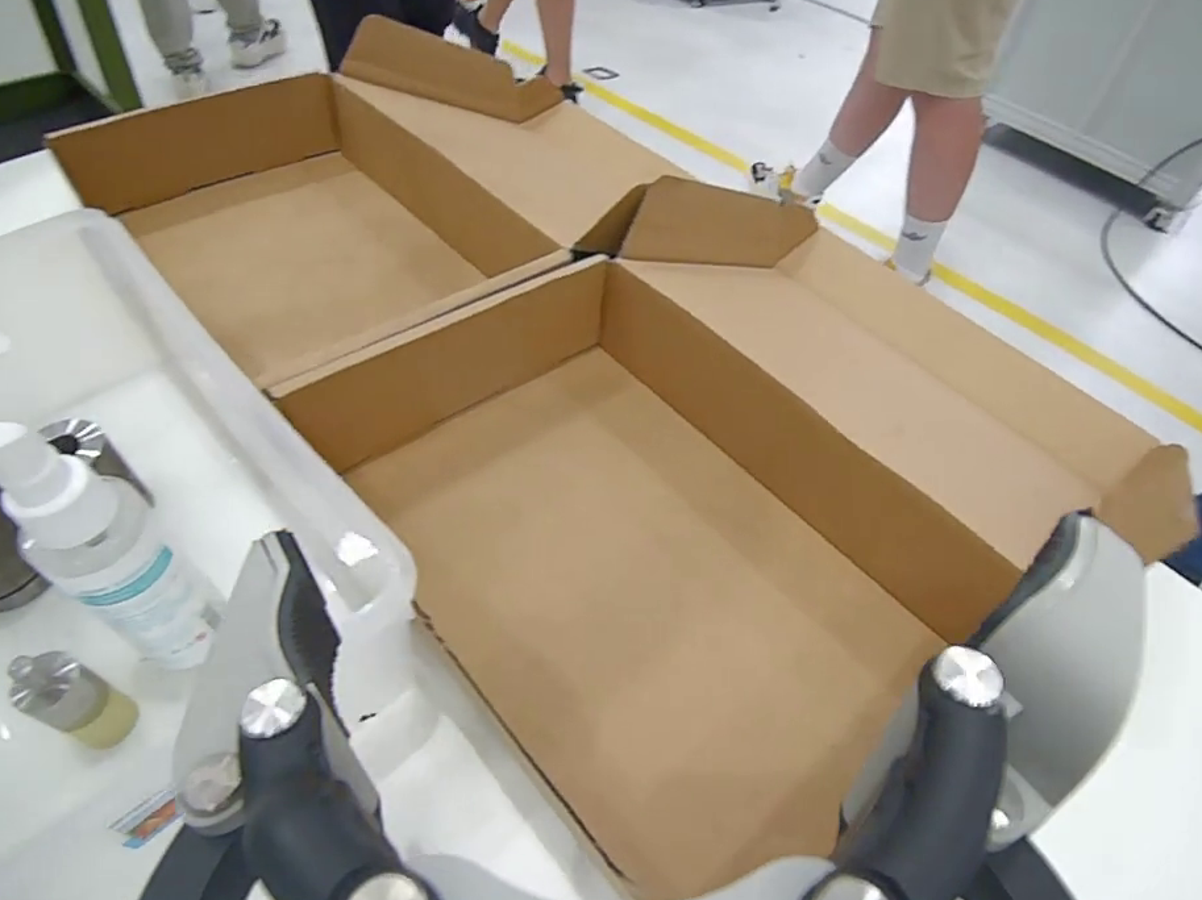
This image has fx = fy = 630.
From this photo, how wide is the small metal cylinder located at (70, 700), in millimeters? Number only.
26
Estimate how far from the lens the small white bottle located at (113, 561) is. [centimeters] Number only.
21.9
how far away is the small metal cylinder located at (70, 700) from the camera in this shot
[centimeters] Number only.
23.4
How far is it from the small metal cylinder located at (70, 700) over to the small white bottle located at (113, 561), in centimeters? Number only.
6.6
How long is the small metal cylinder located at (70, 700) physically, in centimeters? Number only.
5.5
